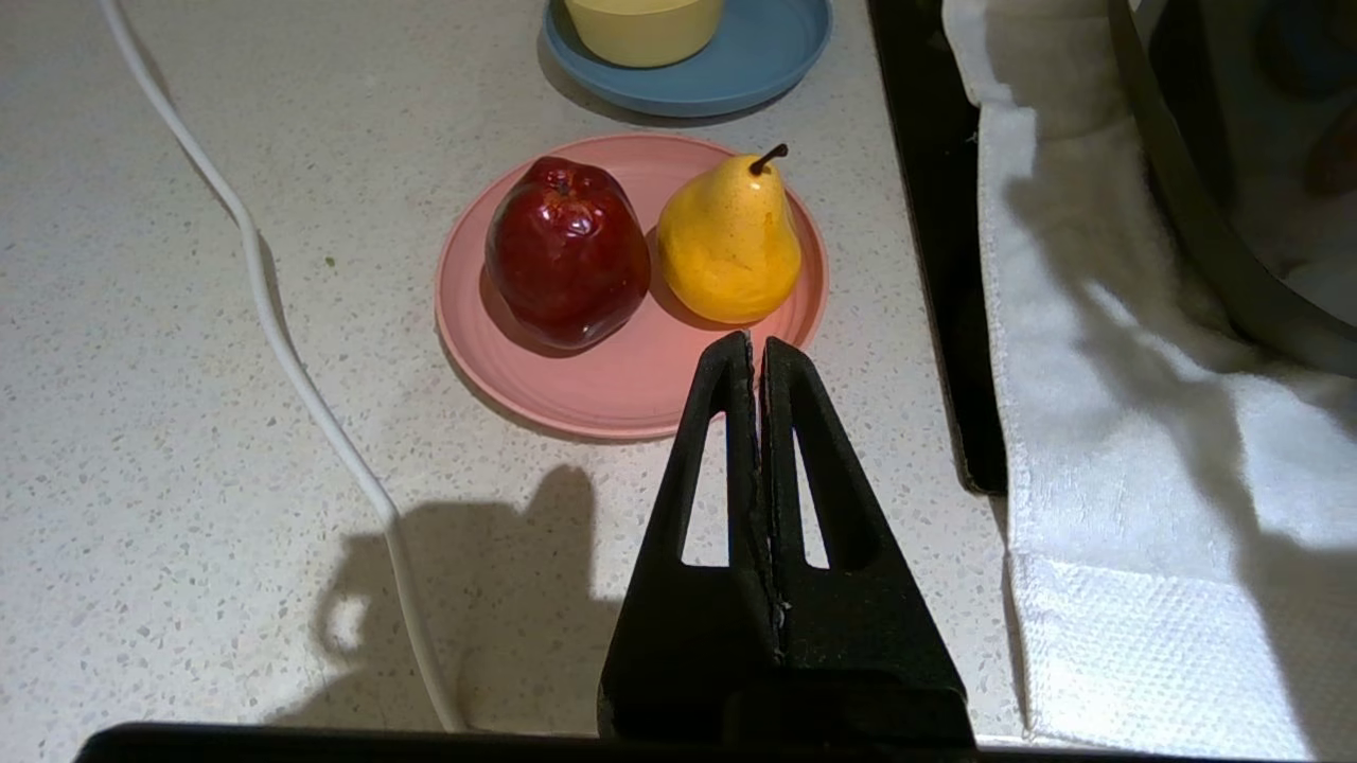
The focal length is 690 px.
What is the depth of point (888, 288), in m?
0.378
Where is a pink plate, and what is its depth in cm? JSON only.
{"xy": [552, 392], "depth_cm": 33.1}
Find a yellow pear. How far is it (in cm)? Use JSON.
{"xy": [728, 238], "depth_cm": 30.3}
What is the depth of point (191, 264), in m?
0.374
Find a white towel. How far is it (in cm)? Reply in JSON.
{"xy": [1123, 445], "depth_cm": 31.5}
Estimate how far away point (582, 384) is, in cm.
33.4
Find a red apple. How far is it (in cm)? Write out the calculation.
Location: (566, 264)
Opposite edges: (504, 200), (635, 309)
Apparent size = √((635 - 504)² + (309 - 200)²) = 170 px
Actual size ≈ 7.4 cm
Depth = focal length × actual size / apparent size = 690 × 7.4 / 170 = 30.0 cm
